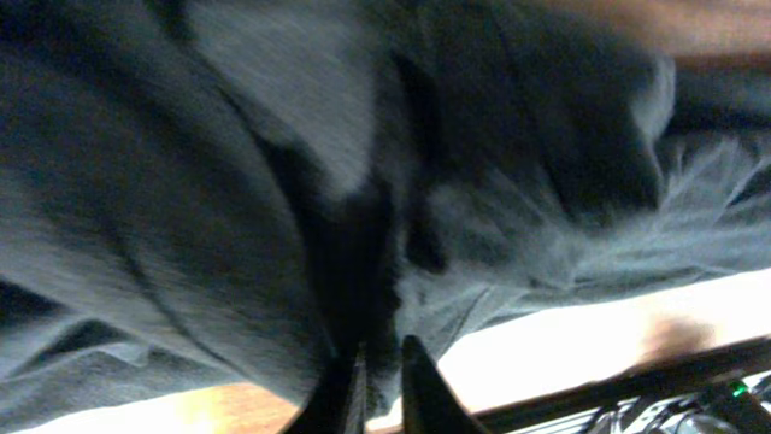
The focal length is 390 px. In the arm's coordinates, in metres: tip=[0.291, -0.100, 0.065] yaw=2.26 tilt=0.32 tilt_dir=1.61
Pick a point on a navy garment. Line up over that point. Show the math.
Navy garment: pixel (311, 176)
Going straight down, the gripper lands at: (341, 208)
Offset right in the picture ~ -0.009 m
Offset up in the picture ~ 0.013 m
Picture right, in the arm's axes = (cos(yaw), sin(yaw)) = (cos(2.26), sin(2.26)) = (-0.636, 0.772)
Picture up, in the arm's axes = (-sin(yaw), cos(yaw)) = (-0.772, -0.636)
Move = offset right * picture right + offset up * picture up = -0.009 * (-0.636, 0.772) + 0.013 * (-0.772, -0.636) = (-0.004, -0.015) m
New position = tip + move = (0.291, -0.100) + (-0.004, -0.015) = (0.287, -0.115) m
Length of the move = sqrt((-0.004)**2 + (-0.015)**2) = 0.016 m
Already lined up (within 0.02 m)? 0.016 < 0.02, so yes
